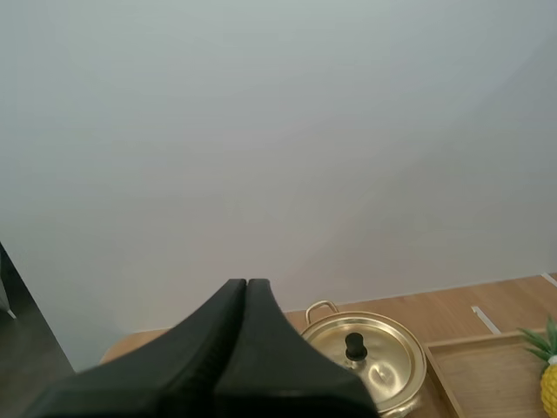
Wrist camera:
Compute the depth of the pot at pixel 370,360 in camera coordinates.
about 41.9 cm

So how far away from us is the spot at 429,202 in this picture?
about 57.5 cm

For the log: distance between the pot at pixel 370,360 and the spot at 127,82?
about 50.3 cm

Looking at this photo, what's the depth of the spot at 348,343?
about 42.1 cm

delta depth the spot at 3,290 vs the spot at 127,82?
about 119.3 cm

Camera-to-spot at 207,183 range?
about 54.7 cm

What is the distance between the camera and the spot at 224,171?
about 54.1 cm

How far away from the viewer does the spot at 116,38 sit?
about 46.3 cm

